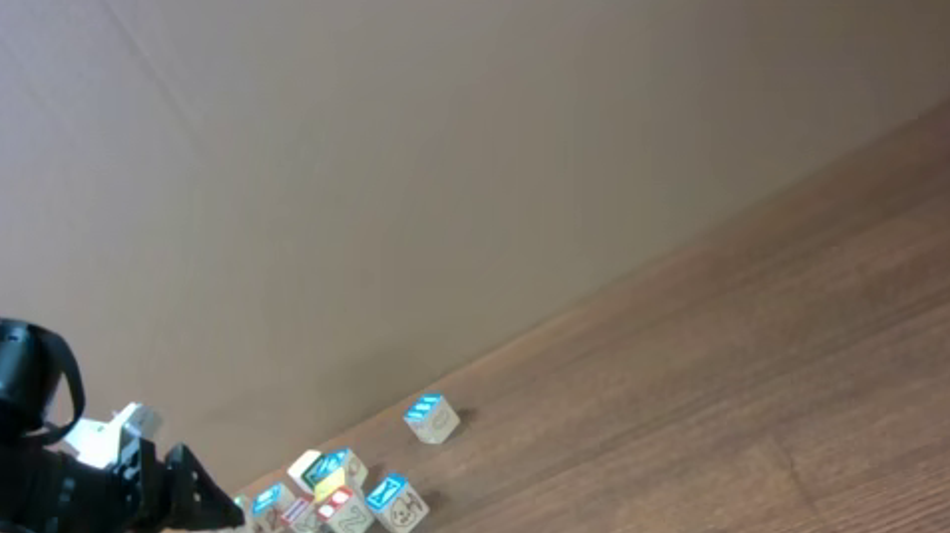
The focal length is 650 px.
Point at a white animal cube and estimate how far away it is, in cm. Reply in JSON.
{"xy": [399, 508], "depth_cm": 46.1}
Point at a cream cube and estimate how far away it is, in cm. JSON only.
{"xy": [341, 506], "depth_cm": 48.8}
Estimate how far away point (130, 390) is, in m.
0.68
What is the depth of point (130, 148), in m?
0.57
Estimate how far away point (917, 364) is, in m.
0.33
